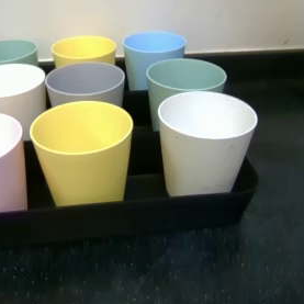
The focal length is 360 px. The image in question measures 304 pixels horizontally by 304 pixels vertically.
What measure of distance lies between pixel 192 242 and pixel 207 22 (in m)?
0.31

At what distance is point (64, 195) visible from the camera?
0.853 feet

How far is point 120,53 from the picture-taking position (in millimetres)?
471

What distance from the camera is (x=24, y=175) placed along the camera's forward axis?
26.7cm

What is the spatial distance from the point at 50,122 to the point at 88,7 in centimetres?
22.6

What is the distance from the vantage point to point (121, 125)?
27.8cm

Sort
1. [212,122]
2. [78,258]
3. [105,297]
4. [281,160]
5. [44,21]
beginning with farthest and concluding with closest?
[44,21]
[281,160]
[212,122]
[78,258]
[105,297]

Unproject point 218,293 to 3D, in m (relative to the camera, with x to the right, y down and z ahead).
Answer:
(0.045, 0.097, 0.250)

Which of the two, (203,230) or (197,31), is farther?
(197,31)

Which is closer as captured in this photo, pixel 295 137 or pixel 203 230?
pixel 203 230

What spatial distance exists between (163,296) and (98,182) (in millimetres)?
90

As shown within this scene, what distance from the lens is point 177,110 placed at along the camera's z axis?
298mm

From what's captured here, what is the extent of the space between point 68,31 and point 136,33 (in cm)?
8.8

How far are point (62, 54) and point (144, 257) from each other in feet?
0.81

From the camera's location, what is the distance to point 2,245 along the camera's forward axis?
268mm

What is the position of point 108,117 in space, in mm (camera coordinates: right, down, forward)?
(-35, -27, 285)

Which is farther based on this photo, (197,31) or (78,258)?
(197,31)

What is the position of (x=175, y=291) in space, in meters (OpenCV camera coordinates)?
(0.015, 0.096, 0.250)

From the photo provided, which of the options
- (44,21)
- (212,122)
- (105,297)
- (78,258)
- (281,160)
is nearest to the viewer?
(105,297)

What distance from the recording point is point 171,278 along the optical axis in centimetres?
25.9

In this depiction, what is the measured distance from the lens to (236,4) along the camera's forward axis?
0.47 meters

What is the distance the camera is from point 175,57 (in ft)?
1.29

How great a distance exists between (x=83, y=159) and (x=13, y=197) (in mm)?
67
